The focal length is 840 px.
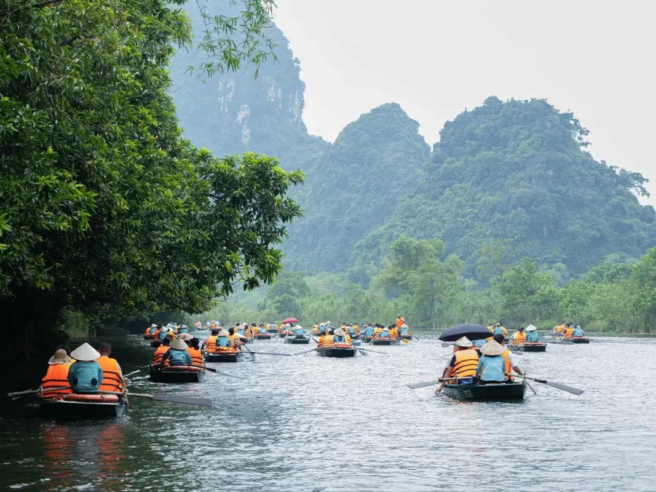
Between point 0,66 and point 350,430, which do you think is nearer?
point 0,66

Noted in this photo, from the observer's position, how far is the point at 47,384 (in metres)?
14.5

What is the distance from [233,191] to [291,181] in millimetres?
1514

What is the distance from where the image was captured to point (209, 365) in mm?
29539

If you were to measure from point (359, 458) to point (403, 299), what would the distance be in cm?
6571

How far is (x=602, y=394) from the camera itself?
19.7m

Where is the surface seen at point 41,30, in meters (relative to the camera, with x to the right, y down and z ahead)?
(-3.93, -2.95, 11.59)

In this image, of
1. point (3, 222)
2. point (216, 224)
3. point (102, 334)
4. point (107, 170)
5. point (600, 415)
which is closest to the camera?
point (3, 222)

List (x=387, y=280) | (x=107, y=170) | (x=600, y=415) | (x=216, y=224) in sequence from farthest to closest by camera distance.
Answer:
1. (x=387, y=280)
2. (x=216, y=224)
3. (x=600, y=415)
4. (x=107, y=170)

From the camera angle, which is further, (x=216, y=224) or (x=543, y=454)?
(x=216, y=224)

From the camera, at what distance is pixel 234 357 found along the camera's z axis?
3047 centimetres

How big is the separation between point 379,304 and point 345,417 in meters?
60.4

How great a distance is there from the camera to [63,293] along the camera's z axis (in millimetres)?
23615

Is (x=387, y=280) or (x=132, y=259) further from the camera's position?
(x=387, y=280)

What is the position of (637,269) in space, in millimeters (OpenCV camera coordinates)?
(21595, 1650, 58555)

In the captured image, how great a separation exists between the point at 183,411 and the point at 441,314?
57.4 metres

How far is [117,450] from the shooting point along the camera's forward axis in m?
11.5

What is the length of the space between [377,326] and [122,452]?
33.6 m

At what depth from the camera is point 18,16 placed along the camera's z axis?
10.8 m

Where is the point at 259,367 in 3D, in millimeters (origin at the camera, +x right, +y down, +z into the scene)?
(-2347, 4139, 28757)

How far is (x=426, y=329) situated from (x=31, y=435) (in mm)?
57116

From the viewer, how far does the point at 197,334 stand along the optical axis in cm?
5956

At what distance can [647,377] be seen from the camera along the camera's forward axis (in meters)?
24.3
